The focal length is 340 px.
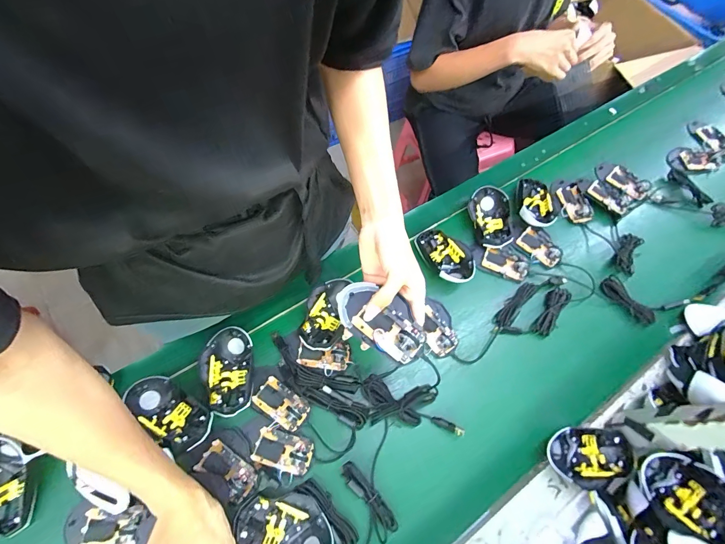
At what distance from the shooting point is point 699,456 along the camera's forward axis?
0.438 metres

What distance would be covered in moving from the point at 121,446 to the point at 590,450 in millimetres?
579

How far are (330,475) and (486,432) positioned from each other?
25.8 centimetres

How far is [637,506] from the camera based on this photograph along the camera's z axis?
44.4 cm

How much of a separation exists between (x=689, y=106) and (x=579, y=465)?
92.6 centimetres

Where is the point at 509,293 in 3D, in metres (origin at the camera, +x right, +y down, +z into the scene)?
(0.264, 0.039, 0.612)

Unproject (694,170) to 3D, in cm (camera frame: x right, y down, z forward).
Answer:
(71.4, -21.8, 73.3)

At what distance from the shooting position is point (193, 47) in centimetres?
18.9

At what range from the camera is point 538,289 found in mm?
588

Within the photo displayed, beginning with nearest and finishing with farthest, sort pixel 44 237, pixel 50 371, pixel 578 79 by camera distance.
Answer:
pixel 44 237 → pixel 50 371 → pixel 578 79

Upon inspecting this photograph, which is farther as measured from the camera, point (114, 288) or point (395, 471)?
point (395, 471)

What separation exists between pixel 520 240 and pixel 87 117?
0.644 metres

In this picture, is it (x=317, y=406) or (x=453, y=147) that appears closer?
(x=317, y=406)

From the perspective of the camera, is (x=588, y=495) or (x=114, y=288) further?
(x=588, y=495)

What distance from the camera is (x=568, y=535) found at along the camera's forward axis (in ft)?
1.467

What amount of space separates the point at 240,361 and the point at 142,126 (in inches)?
15.44

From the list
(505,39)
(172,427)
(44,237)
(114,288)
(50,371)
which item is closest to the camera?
(44,237)

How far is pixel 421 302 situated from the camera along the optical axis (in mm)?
404

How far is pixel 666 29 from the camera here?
1.084m

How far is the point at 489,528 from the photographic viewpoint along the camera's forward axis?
0.458m

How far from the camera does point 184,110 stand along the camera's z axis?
21.3 cm

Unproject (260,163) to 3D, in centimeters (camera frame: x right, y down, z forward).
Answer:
(-9.2, -9.7, 30.5)

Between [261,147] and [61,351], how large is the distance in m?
0.259
